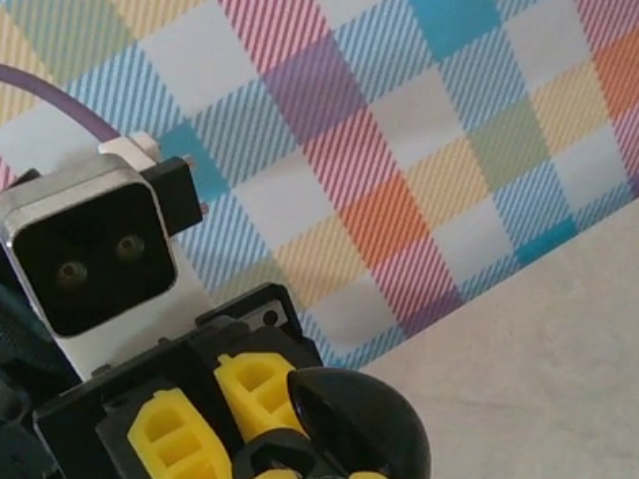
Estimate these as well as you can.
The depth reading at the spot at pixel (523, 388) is 60.6 centimeters.
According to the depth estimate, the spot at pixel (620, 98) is 79.0 centimeters from the camera.
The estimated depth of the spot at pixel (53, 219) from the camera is 16.7 centimeters.
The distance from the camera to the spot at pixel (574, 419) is 54.8 centimeters.
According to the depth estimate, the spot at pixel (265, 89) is 67.6 centimeters from the camera.
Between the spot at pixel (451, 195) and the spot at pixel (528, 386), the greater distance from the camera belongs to the spot at pixel (451, 195).
